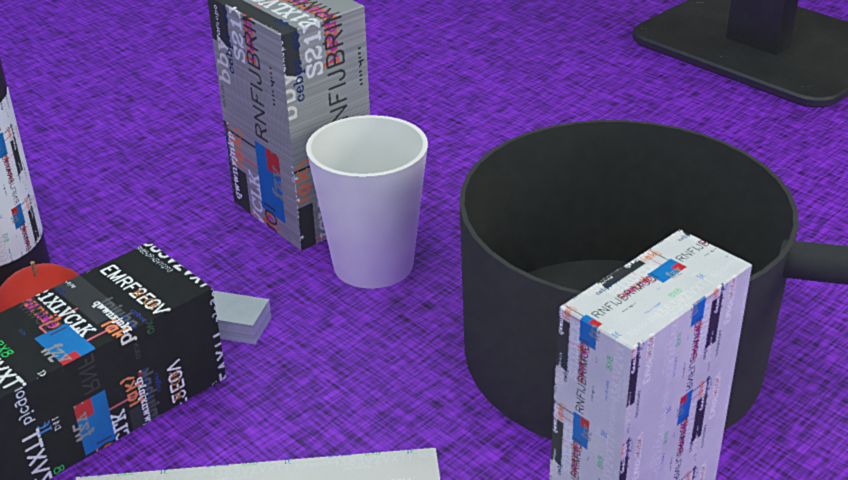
> Which of the box at column 285, row 99 and the point at column 202, row 112 is at the front, depth-wise?
the box at column 285, row 99
> From the camera's viewpoint, is the cup at column 369, row 203 closer in than the point at column 15, row 423? Write 1 for yes and 0 for no.
0
> Could you estimate how far the point at column 8, row 418 is from the camera? Report lengths in inches.
25.4 inches
> How far from the camera would you say the point at column 534, row 189 is? Report lengths in inches.
31.5 inches
> Work out how far the point at column 486, row 169 is from the camera's viewpoint. Report lengths in inches.
29.7 inches
> The box at column 285, row 99 from the cup at column 369, row 203, distance? Report lengths in inches.
3.7 inches
> Measure the straight-line distance from the point at column 202, row 112 to the point at column 534, row 189. Report lengths in inches.
14.9 inches
